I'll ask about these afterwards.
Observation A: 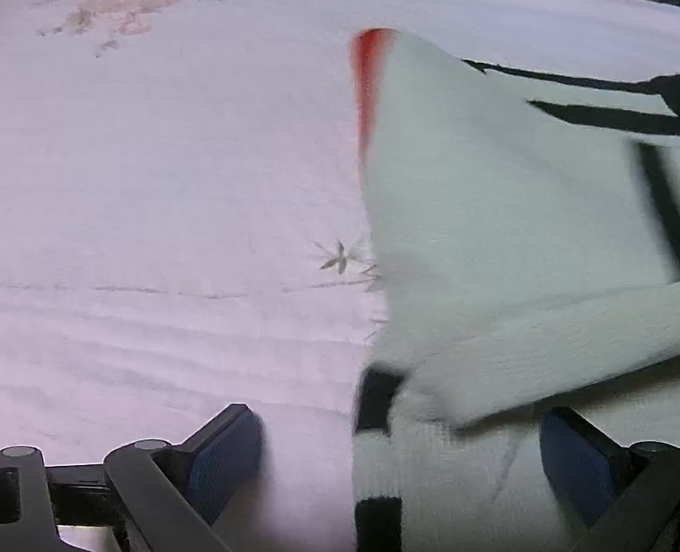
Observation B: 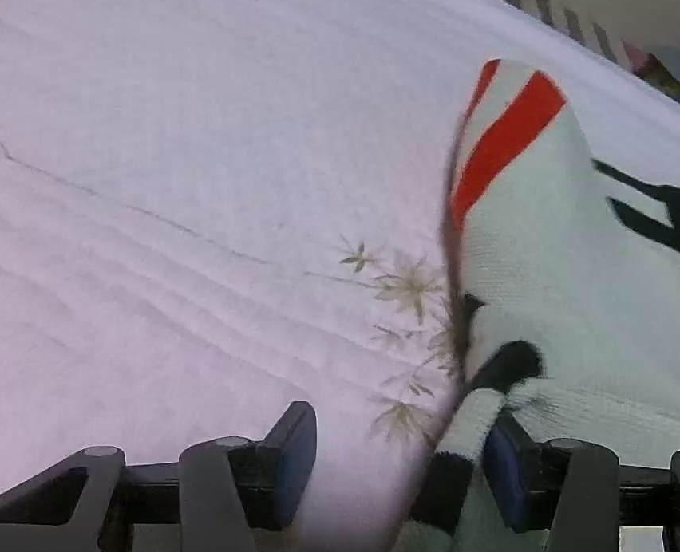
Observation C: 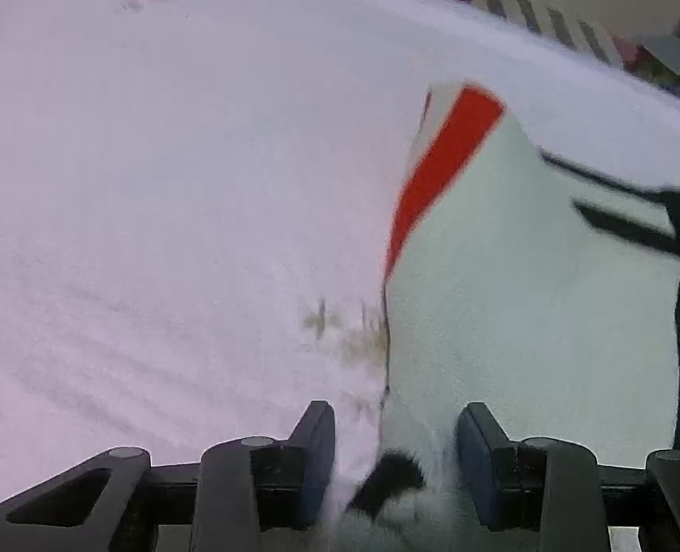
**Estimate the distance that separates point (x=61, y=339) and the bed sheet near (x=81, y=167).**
About 8.0 cm

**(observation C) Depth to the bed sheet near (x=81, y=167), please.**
About 21.1 cm

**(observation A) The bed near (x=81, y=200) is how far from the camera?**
About 22.3 cm

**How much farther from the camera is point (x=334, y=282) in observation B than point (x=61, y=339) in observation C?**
3.9 cm

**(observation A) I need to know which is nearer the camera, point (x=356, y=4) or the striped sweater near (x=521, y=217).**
The striped sweater near (x=521, y=217)

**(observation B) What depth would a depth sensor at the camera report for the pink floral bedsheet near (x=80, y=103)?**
About 21.5 cm

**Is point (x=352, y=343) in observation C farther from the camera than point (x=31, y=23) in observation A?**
No

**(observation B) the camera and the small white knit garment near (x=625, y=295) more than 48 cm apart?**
No

